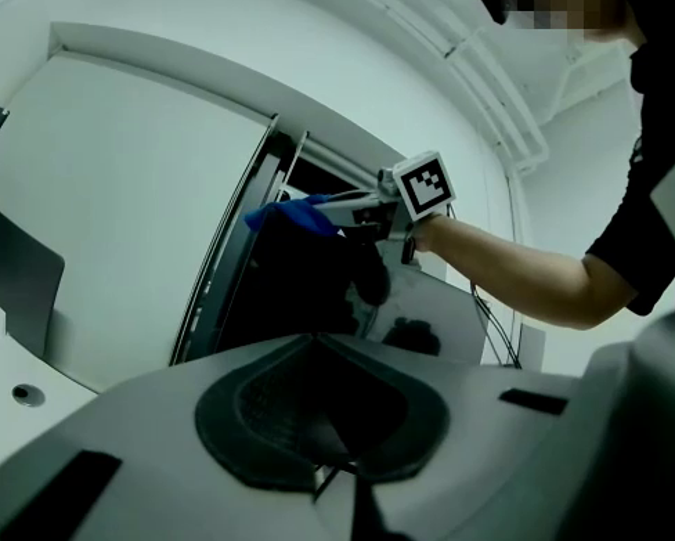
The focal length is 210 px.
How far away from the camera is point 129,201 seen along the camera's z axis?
42.1 cm

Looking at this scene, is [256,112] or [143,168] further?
[256,112]

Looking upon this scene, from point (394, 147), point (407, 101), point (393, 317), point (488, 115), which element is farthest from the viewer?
point (488, 115)

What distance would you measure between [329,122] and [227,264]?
0.653m

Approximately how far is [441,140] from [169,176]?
133.1cm

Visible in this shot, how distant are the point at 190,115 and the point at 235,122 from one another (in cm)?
17.3

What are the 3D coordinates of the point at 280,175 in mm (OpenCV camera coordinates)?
(-233, -389, 771)

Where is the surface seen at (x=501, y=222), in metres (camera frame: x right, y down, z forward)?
(1.233, -0.315, 1.339)

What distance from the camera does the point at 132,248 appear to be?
0.433 meters

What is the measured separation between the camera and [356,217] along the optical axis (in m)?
0.270

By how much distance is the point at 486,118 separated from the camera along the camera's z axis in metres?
1.266

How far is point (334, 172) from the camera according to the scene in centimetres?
84.5

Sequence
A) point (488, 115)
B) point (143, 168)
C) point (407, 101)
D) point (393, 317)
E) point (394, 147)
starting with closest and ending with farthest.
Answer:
point (393, 317)
point (143, 168)
point (394, 147)
point (407, 101)
point (488, 115)

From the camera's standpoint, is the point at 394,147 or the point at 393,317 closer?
the point at 393,317

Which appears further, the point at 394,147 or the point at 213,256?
the point at 394,147

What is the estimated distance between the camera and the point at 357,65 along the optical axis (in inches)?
28.97

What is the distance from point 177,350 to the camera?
20.25 inches

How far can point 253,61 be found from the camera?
18.49 inches

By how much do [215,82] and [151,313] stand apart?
2.770 feet

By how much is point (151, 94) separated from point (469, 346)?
1.291 m

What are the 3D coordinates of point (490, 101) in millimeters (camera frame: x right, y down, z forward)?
(1222, -1217, 1098)

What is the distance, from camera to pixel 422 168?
0.720 feet

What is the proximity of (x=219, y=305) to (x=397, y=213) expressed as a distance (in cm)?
62.0
